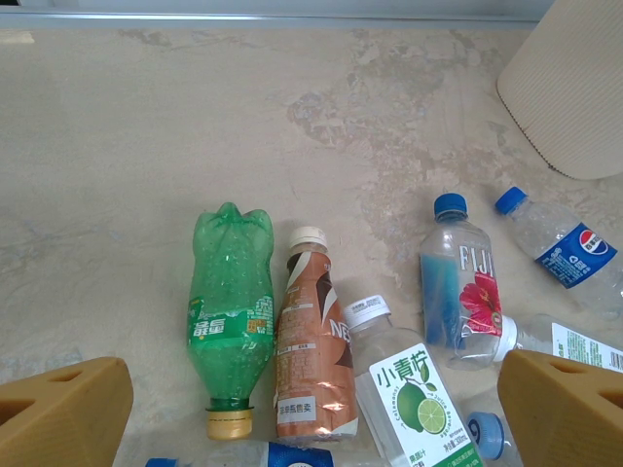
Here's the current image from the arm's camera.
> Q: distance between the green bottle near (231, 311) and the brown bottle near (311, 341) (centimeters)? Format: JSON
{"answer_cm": 5.8}
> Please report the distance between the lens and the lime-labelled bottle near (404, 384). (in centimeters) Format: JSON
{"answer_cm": 27.5}
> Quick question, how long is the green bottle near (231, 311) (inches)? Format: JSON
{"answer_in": 6.3}
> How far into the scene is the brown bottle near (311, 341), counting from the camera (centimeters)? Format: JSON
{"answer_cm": 25.6}
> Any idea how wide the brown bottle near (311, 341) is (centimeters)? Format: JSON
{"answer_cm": 5.1}
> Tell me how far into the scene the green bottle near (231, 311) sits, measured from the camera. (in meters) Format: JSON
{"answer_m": 0.252}
